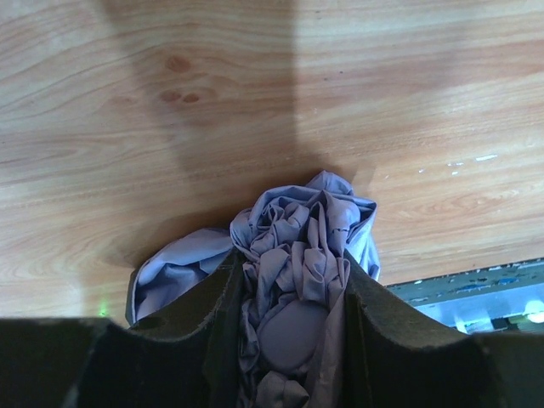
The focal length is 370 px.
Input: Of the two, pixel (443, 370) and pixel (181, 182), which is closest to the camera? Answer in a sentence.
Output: I'd say pixel (443, 370).
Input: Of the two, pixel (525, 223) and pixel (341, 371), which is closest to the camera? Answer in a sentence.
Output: I'd say pixel (341, 371).
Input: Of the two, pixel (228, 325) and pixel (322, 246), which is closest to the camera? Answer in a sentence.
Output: I'd say pixel (228, 325).
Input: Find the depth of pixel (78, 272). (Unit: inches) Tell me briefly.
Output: About 7.7 in from the camera.
